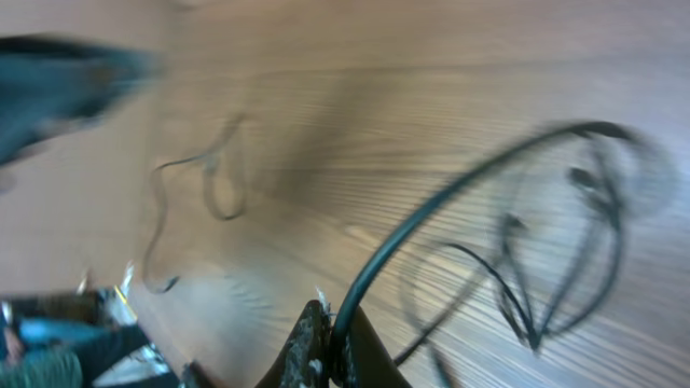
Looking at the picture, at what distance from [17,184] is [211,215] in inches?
18.05

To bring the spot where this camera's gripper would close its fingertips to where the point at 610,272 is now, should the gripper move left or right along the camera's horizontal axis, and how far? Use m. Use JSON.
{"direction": "right", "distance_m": 0.214}

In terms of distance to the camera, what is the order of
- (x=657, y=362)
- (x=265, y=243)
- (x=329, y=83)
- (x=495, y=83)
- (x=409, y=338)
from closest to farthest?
(x=657, y=362)
(x=495, y=83)
(x=409, y=338)
(x=329, y=83)
(x=265, y=243)

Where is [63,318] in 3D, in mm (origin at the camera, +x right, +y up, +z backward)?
(-2156, -977, -2678)

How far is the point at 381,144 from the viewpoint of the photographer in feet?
1.43

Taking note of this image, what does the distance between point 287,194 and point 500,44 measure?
1.141ft

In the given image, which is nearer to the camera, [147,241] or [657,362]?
[657,362]

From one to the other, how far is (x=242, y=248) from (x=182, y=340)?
0.29 metres

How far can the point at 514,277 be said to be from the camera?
322 mm

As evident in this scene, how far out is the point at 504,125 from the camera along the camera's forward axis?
0.34m

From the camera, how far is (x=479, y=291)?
34.2 centimetres

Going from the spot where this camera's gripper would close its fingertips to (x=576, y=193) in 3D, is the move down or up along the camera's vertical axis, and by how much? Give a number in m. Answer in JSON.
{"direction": "up", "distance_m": 0.034}

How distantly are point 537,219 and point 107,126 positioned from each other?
944 mm

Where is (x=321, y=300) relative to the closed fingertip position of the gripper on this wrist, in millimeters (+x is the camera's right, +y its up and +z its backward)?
(-27, -113, -384)

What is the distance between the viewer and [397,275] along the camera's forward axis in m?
0.40

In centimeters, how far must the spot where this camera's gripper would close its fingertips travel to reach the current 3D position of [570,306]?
28.2

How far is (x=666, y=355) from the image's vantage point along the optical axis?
0.25 meters

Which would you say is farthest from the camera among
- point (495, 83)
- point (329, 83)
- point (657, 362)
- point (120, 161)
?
point (120, 161)

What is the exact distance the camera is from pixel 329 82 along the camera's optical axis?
1.660 ft

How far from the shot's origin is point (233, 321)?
0.61 meters

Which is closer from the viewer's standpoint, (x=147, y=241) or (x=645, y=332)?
(x=645, y=332)

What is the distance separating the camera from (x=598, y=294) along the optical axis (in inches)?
11.01

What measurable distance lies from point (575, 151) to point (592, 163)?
17mm

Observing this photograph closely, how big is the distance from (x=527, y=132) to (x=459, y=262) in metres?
0.14

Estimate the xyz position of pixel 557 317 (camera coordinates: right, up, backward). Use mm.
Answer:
(185, -107, -297)

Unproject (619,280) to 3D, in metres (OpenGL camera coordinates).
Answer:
(0.218, -0.070, -0.272)

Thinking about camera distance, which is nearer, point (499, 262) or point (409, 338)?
point (499, 262)
